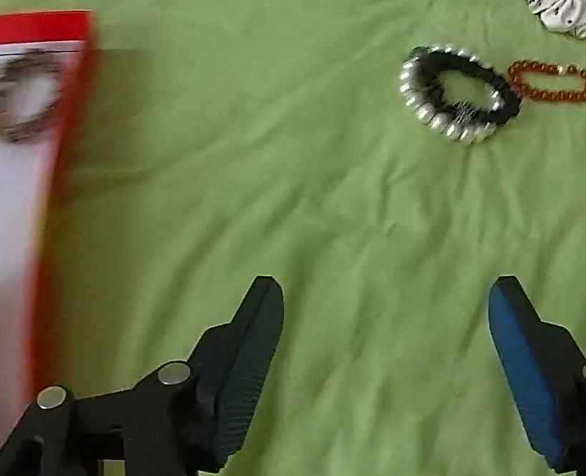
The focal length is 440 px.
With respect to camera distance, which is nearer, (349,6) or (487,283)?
(487,283)

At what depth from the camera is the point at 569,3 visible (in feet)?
0.794

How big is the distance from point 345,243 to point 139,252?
94 mm

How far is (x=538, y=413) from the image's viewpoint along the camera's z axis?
7.3 centimetres

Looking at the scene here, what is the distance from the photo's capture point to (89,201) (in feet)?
0.654

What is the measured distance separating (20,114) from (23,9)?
0.326ft

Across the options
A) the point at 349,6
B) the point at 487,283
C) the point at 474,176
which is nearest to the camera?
the point at 487,283

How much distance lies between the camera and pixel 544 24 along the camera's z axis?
26.3 cm

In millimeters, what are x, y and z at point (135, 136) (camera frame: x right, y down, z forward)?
(-82, -48, 212)

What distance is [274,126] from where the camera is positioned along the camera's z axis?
0.713 feet

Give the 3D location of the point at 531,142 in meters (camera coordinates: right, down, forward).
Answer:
(0.139, -0.054, 0.229)

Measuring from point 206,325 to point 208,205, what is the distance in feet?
0.179

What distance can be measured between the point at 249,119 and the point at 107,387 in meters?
0.144

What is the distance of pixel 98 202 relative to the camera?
7.86 inches

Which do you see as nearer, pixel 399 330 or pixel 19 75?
pixel 399 330

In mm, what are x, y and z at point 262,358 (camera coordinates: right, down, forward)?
(-8, 30, 106)

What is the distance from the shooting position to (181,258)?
19.3 cm

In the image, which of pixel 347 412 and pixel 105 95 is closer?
pixel 347 412

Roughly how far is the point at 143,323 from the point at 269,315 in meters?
0.090

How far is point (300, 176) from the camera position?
0.210m

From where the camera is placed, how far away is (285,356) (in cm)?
18.2

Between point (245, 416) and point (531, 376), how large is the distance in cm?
6.0

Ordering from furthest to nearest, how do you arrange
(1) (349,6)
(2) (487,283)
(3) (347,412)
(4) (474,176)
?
1. (1) (349,6)
2. (4) (474,176)
3. (2) (487,283)
4. (3) (347,412)
